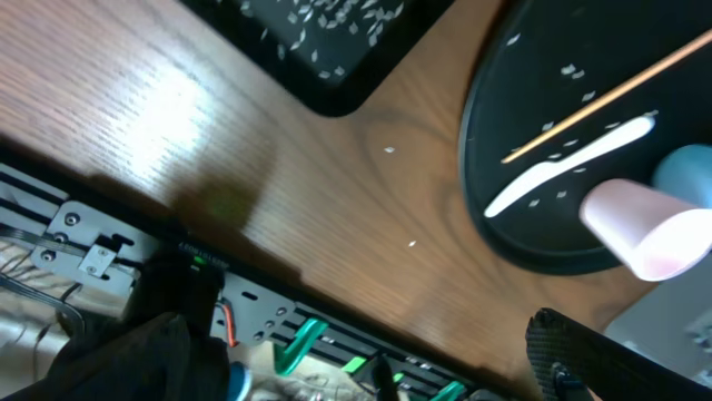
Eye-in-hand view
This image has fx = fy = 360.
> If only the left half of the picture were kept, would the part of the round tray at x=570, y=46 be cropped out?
yes
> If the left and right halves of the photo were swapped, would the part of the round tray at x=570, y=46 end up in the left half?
yes
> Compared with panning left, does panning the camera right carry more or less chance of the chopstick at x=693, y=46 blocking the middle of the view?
more
